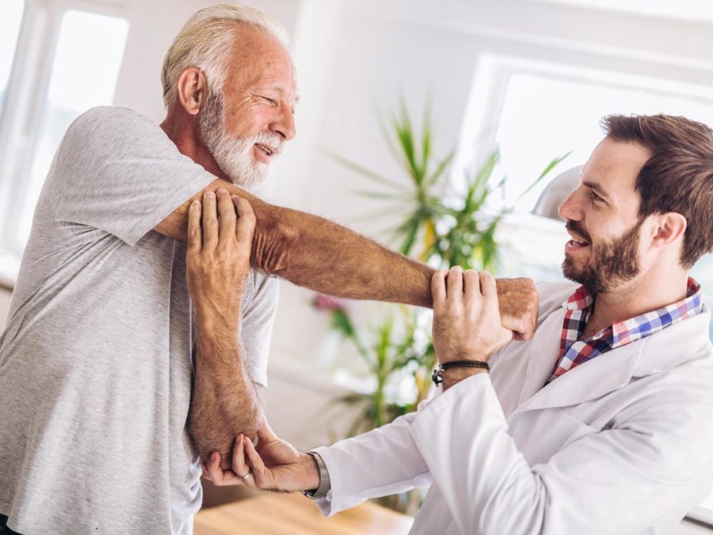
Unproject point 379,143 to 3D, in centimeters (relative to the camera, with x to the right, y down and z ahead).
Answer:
(12, -61, 389)

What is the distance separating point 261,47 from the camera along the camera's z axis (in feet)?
4.87

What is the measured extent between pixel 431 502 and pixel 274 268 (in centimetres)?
58

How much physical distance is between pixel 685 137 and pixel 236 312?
0.85m

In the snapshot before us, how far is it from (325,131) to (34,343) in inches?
112

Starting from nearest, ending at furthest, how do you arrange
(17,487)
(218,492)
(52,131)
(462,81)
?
(17,487)
(218,492)
(462,81)
(52,131)

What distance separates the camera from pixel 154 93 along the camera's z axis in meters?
4.11

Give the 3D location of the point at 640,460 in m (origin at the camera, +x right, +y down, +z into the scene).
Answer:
(0.43, 0.29, 1.21)

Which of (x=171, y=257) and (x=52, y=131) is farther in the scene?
(x=52, y=131)

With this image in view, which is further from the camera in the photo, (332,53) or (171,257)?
(332,53)

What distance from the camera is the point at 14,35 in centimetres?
495

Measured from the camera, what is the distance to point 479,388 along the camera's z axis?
4.07 ft

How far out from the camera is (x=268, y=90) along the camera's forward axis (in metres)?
1.49

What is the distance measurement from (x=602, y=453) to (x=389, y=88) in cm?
292

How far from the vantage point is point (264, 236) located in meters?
1.30

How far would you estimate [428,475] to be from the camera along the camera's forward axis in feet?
5.46

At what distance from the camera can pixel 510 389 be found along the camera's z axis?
1594 millimetres

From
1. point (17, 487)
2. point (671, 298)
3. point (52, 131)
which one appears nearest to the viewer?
point (17, 487)

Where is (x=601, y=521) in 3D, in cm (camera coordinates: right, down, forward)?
(37, 39, 121)

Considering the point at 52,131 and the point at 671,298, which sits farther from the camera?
the point at 52,131

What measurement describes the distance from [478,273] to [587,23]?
2.57 metres

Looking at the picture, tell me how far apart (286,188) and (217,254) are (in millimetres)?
2593

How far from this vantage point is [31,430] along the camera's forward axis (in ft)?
4.20
